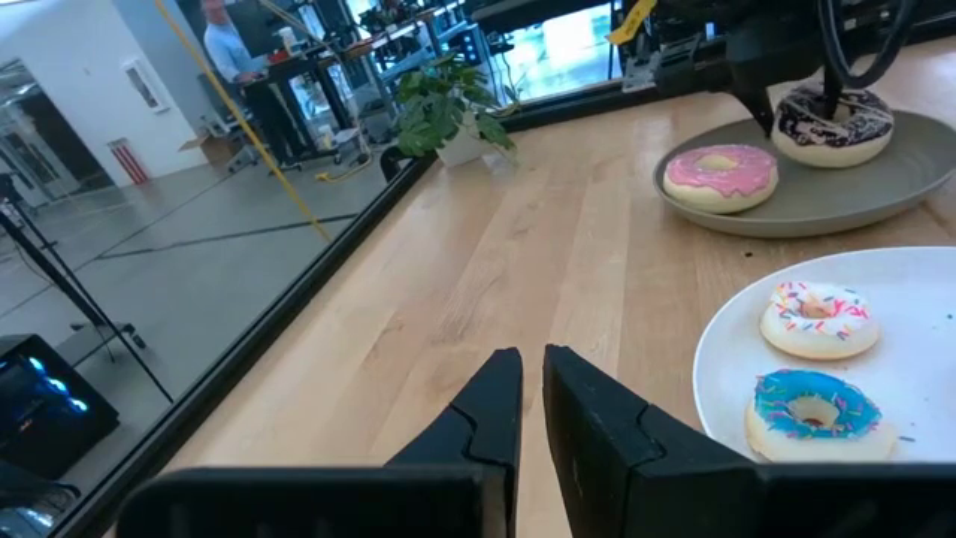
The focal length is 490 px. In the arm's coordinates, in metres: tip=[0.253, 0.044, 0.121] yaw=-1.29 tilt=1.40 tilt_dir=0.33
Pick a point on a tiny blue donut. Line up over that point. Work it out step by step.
Tiny blue donut: at (814, 417)
Spot straight below the gripper: below the image
Gap right in the image ~ 0.105 m
Gap up in the image ~ 0.064 m
Image right, in the arm's axes = (cos(yaw), sin(yaw)) = (cos(-1.29), sin(-1.29)) = (0.277, -0.961)
Image up, in the arm's axes = (-sin(yaw), cos(yaw)) = (0.961, 0.277)
Move = gap right * image right + gap up * image up = 0.105 * (0.277, -0.961) + 0.064 * (0.961, 0.277) = (0.091, -0.083) m
Goal = tip + move = (0.253, 0.044) + (0.091, -0.083) = (0.344, -0.039) m
Length of the move = sqrt(0.091**2 + (-0.083)**2) = 0.123 m
Already lined up (within 0.02 m)? 0.123 >= 0.02, so no
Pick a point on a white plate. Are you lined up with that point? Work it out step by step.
White plate: at (904, 277)
Spot straight below the gripper: below the image
Gap right in the image ~ 0.198 m
Gap up in the image ~ 0.147 m
Image right, in the arm's axes = (cos(yaw), sin(yaw)) = (cos(-1.29), sin(-1.29)) = (0.277, -0.961)
Image up, in the arm's axes = (-sin(yaw), cos(yaw)) = (0.961, 0.277)
Move = gap right * image right + gap up * image up = 0.198 * (0.277, -0.961) + 0.147 * (0.961, 0.277) = (0.196, -0.150) m
Goal = tip + move = (0.253, 0.044) + (0.196, -0.150) = (0.449, -0.106) m
Length of the move = sqrt(0.196**2 + (-0.150)**2) = 0.247 m
Lined up (within 0.02 m)? 0.247 >= 0.02, so no
